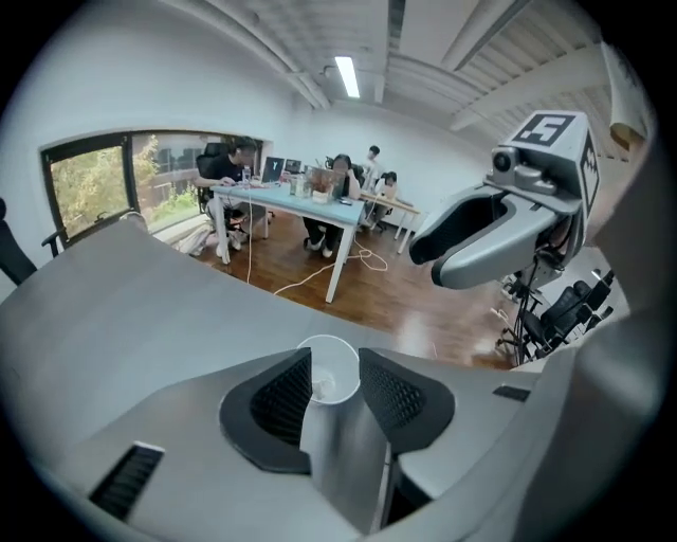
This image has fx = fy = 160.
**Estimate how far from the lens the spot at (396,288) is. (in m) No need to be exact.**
Depth: 1.65 m.

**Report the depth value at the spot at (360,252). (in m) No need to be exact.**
Roughly 2.16 m.

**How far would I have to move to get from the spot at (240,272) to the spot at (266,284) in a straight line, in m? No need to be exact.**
Roughly 0.26 m in a straight line.

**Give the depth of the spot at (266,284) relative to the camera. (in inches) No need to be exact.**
The depth is 48 in.

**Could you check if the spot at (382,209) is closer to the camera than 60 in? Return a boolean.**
false

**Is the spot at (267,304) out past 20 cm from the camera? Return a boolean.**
true

